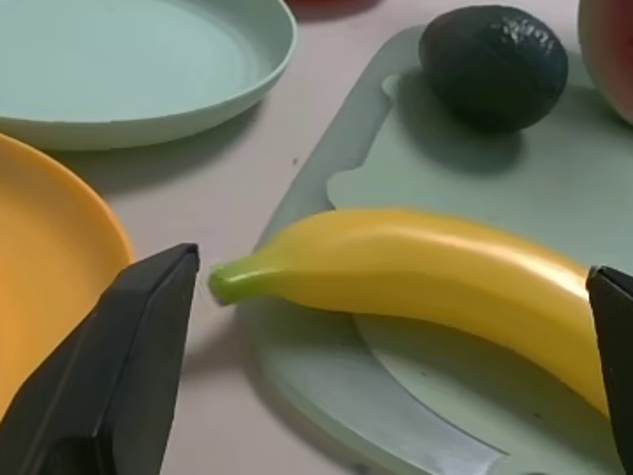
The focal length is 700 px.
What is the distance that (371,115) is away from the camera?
0.321m

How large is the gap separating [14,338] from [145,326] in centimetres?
11.5

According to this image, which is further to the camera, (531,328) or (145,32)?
(145,32)

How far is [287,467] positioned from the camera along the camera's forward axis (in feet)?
0.584

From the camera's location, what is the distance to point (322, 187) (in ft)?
0.893

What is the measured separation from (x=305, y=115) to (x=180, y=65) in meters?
0.063

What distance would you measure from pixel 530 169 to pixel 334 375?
0.153m

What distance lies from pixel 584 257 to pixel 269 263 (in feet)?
0.433

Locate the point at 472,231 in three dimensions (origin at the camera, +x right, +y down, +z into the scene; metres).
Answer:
(0.047, -0.002, 0.208)

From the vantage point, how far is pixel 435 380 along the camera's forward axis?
0.201m

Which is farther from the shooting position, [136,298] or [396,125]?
[396,125]

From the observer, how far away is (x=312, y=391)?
0.194 metres

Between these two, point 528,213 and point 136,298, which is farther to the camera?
point 528,213

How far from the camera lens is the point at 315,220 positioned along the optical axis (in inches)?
8.09

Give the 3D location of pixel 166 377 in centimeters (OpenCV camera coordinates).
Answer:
(-2.3, 2.2, 10.8)

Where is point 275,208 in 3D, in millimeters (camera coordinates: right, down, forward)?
(-15, -11, 260)

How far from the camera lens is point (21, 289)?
207mm

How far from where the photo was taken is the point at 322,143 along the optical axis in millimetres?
296

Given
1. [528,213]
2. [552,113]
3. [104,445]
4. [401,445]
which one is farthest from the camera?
[552,113]

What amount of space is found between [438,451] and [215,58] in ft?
0.718

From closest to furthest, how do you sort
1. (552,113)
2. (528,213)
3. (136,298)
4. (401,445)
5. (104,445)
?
1. (104,445)
2. (136,298)
3. (401,445)
4. (528,213)
5. (552,113)

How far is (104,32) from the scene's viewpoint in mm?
335

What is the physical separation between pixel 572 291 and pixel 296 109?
16.2cm
